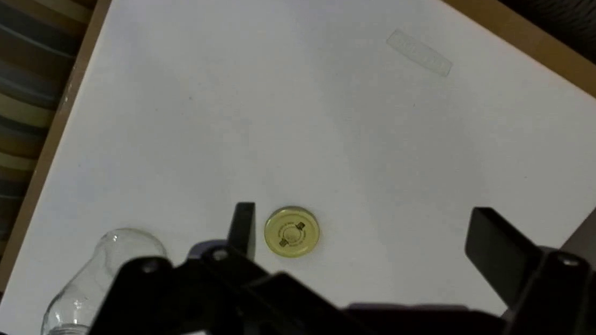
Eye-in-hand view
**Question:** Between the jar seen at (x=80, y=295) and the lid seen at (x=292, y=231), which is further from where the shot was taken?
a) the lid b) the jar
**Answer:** a) the lid

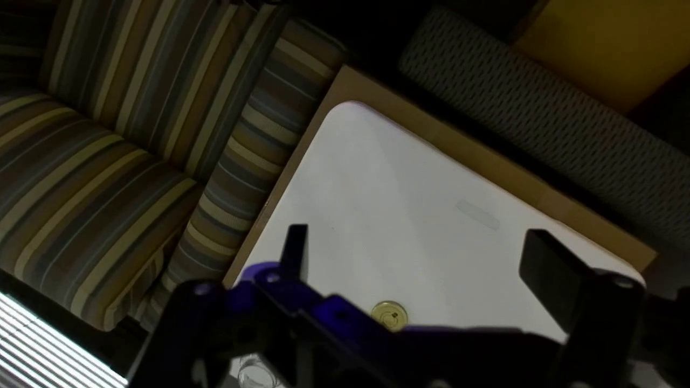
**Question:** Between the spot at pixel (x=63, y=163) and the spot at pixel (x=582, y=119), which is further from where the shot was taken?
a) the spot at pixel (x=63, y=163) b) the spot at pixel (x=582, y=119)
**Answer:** a) the spot at pixel (x=63, y=163)

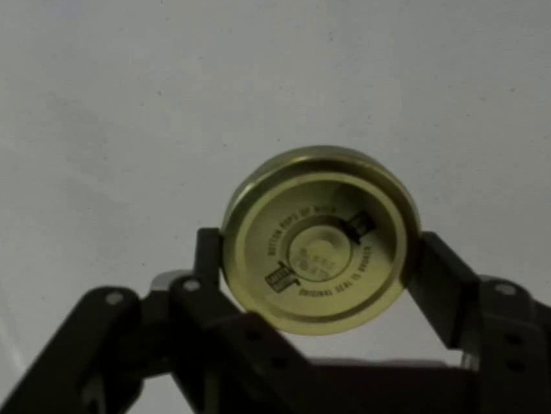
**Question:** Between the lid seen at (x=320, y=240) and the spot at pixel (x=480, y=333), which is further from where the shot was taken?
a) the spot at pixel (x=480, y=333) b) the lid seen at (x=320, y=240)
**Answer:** b) the lid seen at (x=320, y=240)

